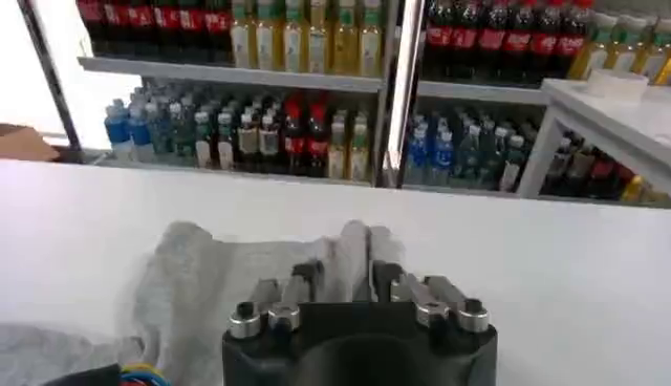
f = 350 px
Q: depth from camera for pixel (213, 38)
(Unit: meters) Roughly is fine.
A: 0.95 m
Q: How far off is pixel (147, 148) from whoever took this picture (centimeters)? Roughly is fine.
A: 112 cm
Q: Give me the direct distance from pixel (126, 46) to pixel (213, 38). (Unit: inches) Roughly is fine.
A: 10 in
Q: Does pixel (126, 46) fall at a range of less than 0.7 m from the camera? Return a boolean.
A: false
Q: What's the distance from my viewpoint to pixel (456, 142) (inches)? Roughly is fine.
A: 42 in
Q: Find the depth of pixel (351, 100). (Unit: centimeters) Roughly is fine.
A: 108 cm
